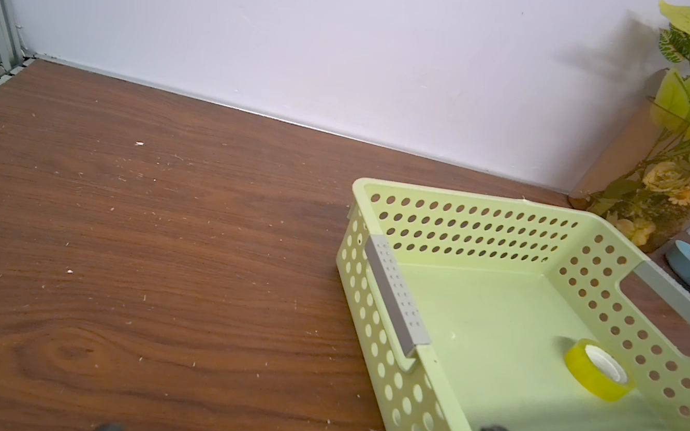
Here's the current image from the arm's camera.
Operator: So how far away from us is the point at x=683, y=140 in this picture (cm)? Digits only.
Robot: 53.8
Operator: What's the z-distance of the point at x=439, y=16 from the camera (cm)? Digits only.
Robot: 51.1
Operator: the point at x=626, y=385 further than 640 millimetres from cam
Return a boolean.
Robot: False
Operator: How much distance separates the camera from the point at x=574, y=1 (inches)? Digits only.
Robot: 20.8
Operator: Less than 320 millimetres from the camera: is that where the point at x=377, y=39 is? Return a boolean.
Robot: False
